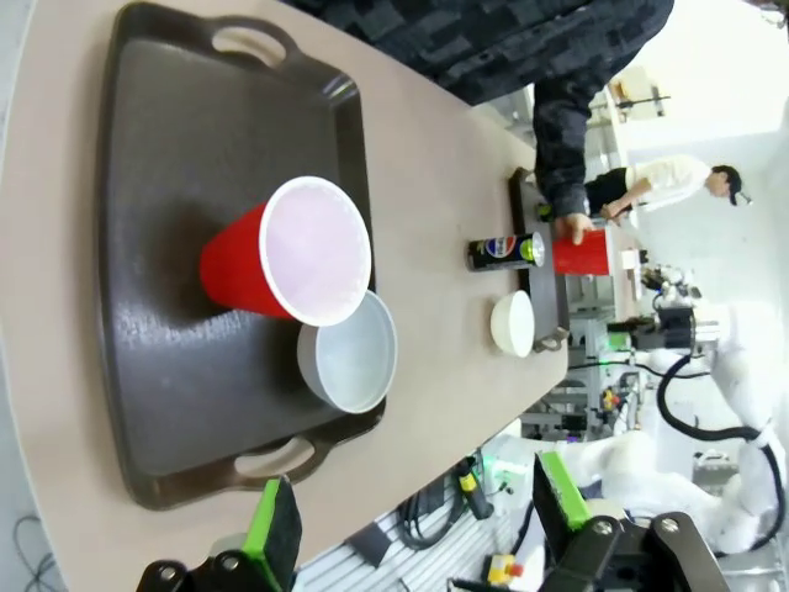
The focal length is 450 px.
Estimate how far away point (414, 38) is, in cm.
58.6
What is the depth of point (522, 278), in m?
0.904
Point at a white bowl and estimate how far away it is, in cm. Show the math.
Position in the image: (513, 313)
Edge pixels: (512, 292), (512, 354)
Size in pixels = 354 - 292 = 62 px
Physical size ≈ 10.7 cm
Depth = focal length * physical size / size in pixels = 450 * 10.7 / 62 = 77.7 cm
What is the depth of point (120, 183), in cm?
28.7
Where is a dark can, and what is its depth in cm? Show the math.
Position in the image: (515, 252)
Edge pixels: (468, 257), (544, 248)
Size in pixels = sqrt((544 - 468)^2 + (257 - 248)^2) = 77 px
Physical size ≈ 12.2 cm
Depth = focal length * physical size / size in pixels = 450 * 12.2 / 77 = 71.3 cm
